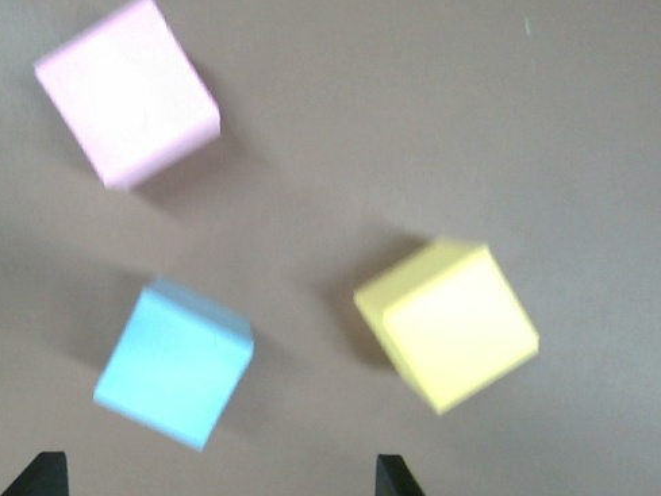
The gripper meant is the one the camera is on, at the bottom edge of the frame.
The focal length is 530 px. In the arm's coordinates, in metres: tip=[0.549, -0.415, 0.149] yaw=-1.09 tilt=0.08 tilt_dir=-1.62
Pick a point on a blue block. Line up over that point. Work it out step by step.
Blue block: at (183, 354)
Where the gripper would land: (220, 388)
Gap right in the picture ≈ -0.018 m
Gap up in the picture ≈ 0.018 m
Picture right, in the arm's axes = (cos(yaw), sin(yaw)) = (cos(-1.09), sin(-1.09)) = (0.462, -0.887)
Picture up, in the arm's axes = (-sin(yaw), cos(yaw)) = (0.887, 0.462)
Move = gap right · picture right + gap up · picture up = -0.018 · (0.462, -0.887) + 0.018 · (0.887, 0.462) = (0.008, 0.024) m
New position = tip + move = (0.549, -0.415) + (0.008, 0.024) = (0.557, -0.391) m
Distance to move = √(0.008² + 0.024²) = 0.025 m
Lined up before the move (within 0.02 m)? 0.025 ≥ 0.02, so no
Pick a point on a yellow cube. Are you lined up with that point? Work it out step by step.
Yellow cube: at (444, 312)
Where the gripper would land: (220, 388)
Gap right in the picture ≈ 0.112 m
Gap up in the picture ≈ 0.034 m
Picture right, in the arm's axes = (cos(yaw), sin(yaw)) = (cos(-1.09), sin(-1.09)) = (0.462, -0.887)
Picture up, in the arm's axes = (-sin(yaw), cos(yaw)) = (0.887, 0.462)
Move = gap right · picture right + gap up · picture up = 0.112 · (0.462, -0.887) + 0.034 · (0.887, 0.462) = (0.082, -0.084) m
New position = tip + move = (0.549, -0.415) + (0.082, -0.084) = (0.631, -0.499) m
Distance to move = √(0.082² + (-0.084)²) = 0.117 m
Lined up (within 0.02 m)? 0.117 ≥ 0.02, so no
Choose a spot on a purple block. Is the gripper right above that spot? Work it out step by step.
Purple block: at (129, 93)
Where the gripper would land: (220, 388)
Gap right in the picture ≈ -0.037 m
Gap up in the picture ≈ 0.140 m
Picture right, in the arm's axes = (cos(yaw), sin(yaw)) = (cos(-1.09), sin(-1.09)) = (0.462, -0.887)
Picture up, in the arm's axes = (-sin(yaw), cos(yaw)) = (0.887, 0.462)
Move = gap right · picture right + gap up · picture up = -0.037 · (0.462, -0.887) + 0.140 · (0.887, 0.462) = (0.107, 0.097) m
New position = tip + move = (0.549, -0.415) + (0.107, 0.097) = (0.656, -0.318) m
Distance to move = √(0.107² + 0.097²) = 0.144 m
Lined up (within 0.02 m)? 0.144 ≥ 0.02, so no
